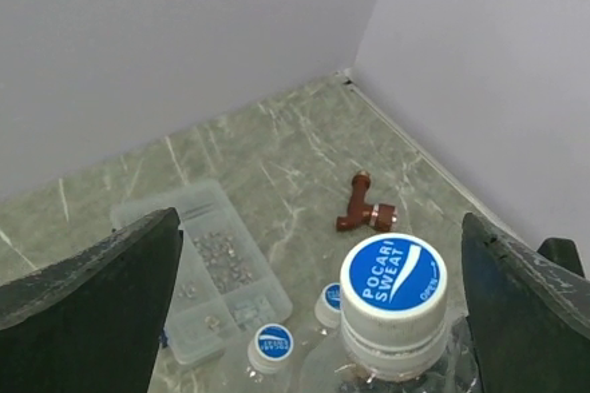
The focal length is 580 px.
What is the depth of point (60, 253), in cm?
64.4
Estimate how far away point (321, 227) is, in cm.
77.7
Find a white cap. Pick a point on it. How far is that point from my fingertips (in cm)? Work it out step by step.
Where the fingertips would meet: pixel (319, 225), depth ≈ 14.9 cm
White cap: pixel (394, 273), depth ≈ 15.5 cm
Ahead = object depth - fingertip depth = 15.5 - 14.9 = 0.6 cm
Right of the fingertips ≈ 2.0 cm
Down from the fingertips ≈ 1.4 cm
Distance = sqrt(ahead^2 + right^2 + down^2) = sqrt(0.6^2 + 2.0^2 + 1.4^2) = 2.5 cm
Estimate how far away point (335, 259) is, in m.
0.749
